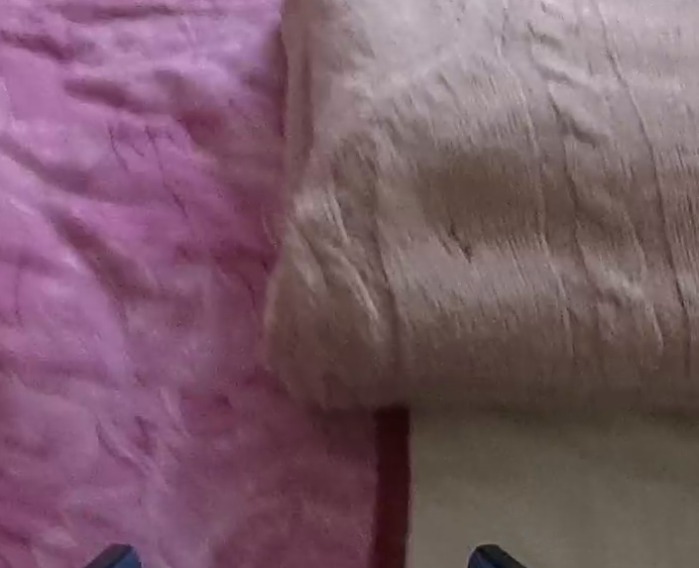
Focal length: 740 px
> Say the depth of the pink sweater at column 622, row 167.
Its depth is about 18.7 cm.
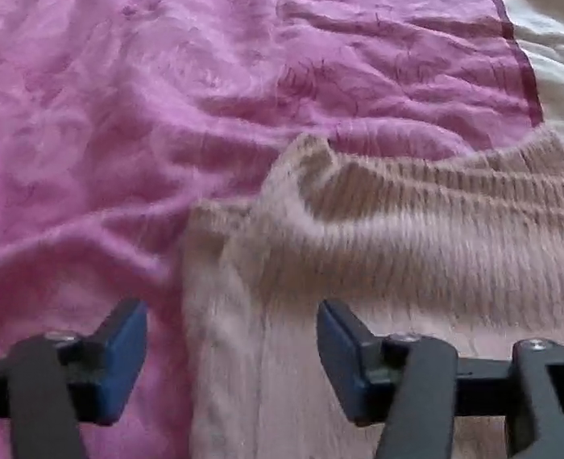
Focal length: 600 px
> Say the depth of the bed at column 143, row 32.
Its depth is about 36.3 cm.
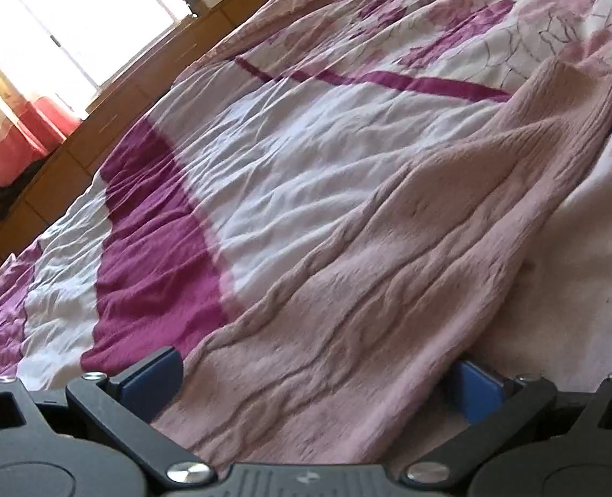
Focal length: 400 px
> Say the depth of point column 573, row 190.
Its depth is about 13.9 cm.
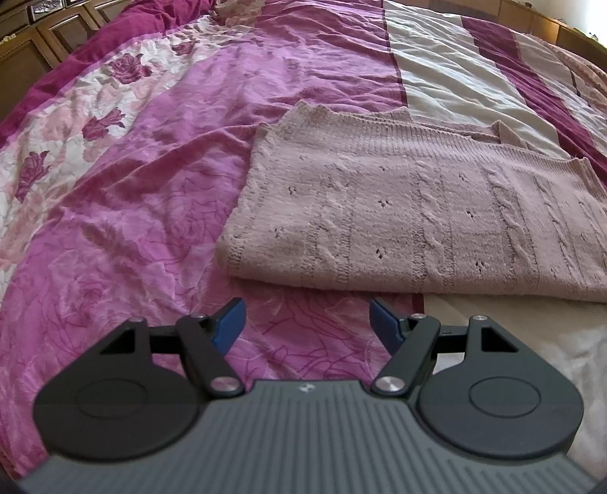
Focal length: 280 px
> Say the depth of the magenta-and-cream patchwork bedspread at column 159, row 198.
Its depth is about 26.4 cm.
